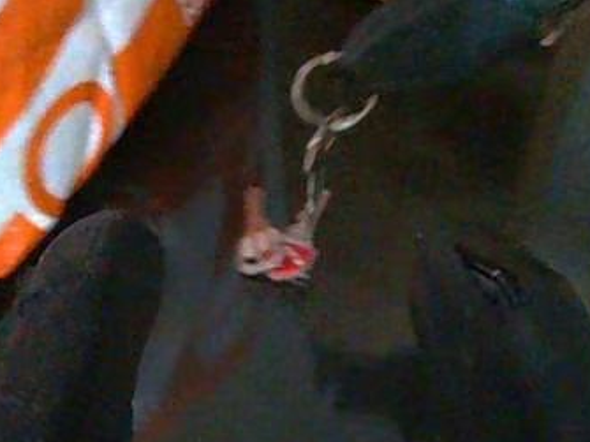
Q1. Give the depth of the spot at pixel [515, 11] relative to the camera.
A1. Estimated at 16.6 centimeters.

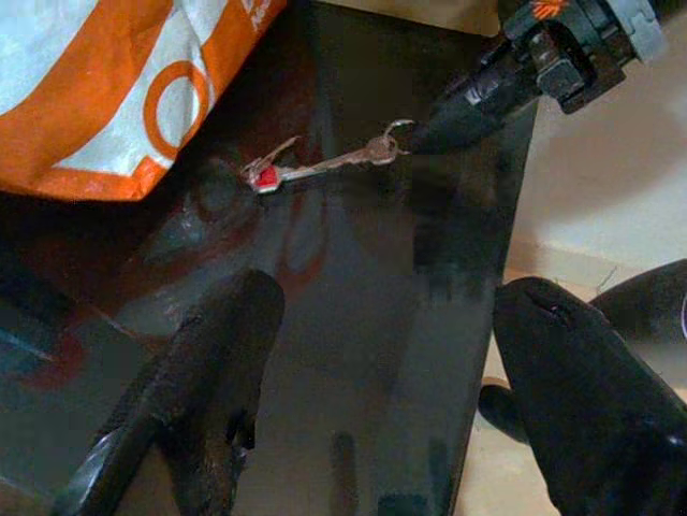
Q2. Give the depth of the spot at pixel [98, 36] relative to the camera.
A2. Estimated at 21.2 centimeters.

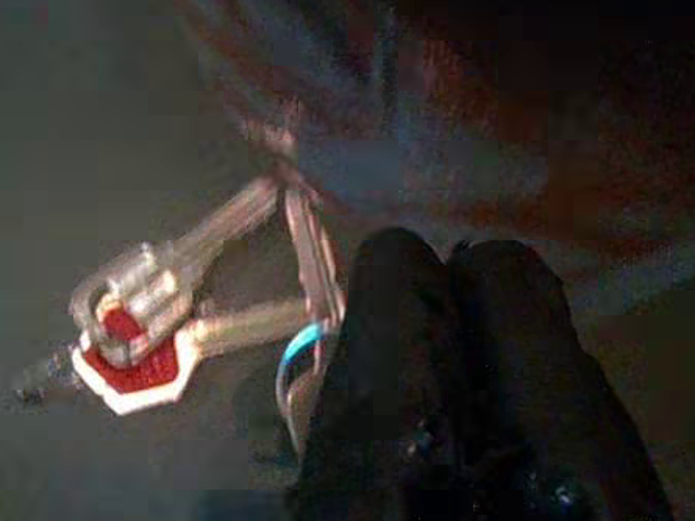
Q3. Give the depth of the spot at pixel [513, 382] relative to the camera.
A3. Estimated at 6.5 centimeters.

